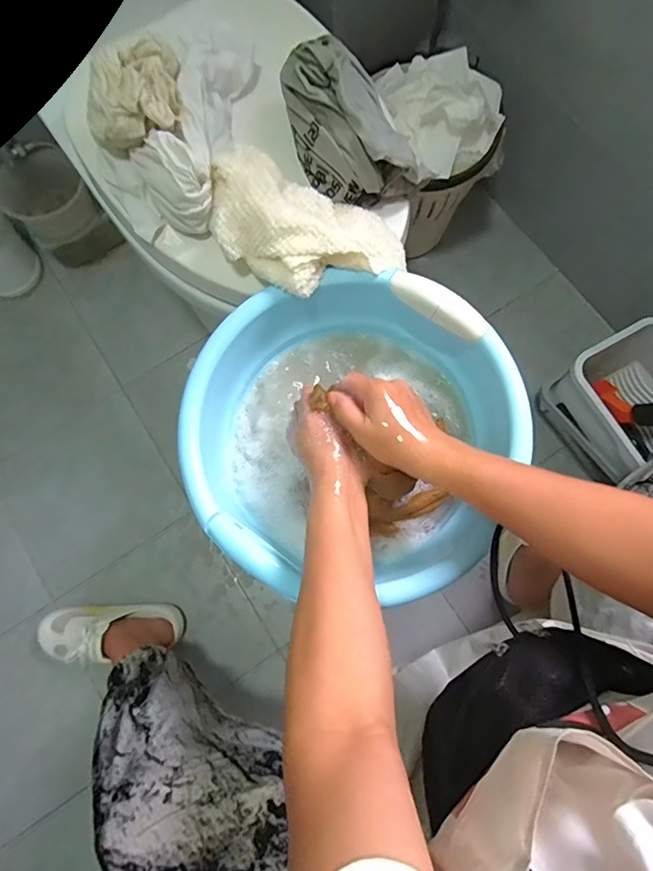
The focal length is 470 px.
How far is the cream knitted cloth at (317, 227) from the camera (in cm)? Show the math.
Endpoints: (211, 164), (404, 270)
True size: about 23.1 cm
Size in the image = sqrt((404 - 211)^2 + (270 - 164)^2) = 220 px
Depth = focal length * true size / size in the image = 470 * 23.1 / 220 = 49.4 cm
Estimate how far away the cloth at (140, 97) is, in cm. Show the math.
Endpoints: (127, 41), (127, 157)
True size: about 12.2 cm
Size in the image = 157 - 41 = 116 px
Depth = focal length * true size / size in the image = 470 * 12.2 / 116 = 49.4 cm
